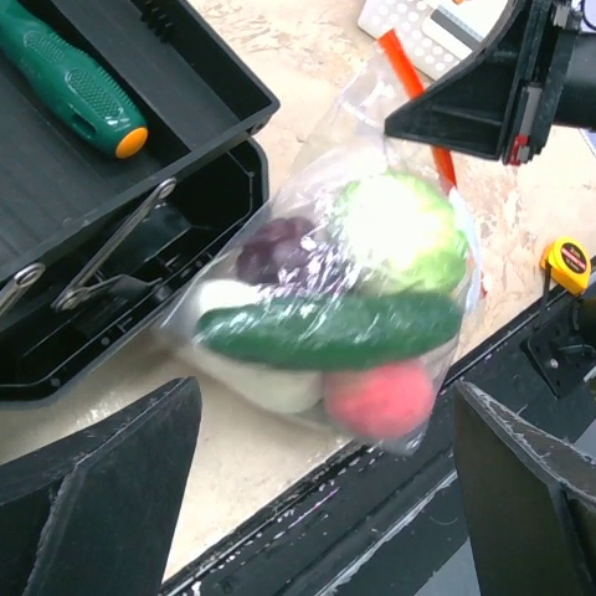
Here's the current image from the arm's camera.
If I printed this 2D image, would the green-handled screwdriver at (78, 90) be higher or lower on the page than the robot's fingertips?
higher

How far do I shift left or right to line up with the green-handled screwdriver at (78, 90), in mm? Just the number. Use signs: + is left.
99

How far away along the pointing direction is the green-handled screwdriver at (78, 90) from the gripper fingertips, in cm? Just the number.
11.9

